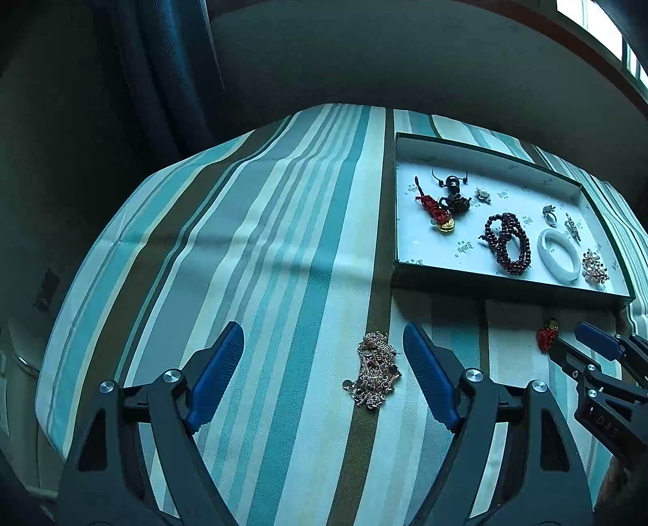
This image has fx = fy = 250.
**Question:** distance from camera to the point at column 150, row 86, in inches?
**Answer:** 15.9

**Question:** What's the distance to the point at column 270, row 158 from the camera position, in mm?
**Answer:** 333

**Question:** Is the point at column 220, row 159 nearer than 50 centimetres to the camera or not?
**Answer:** yes

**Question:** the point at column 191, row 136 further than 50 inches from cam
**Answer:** no

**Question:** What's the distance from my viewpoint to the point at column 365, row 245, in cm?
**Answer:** 21.8

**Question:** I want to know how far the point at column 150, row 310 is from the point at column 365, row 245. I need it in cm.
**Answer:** 21.3

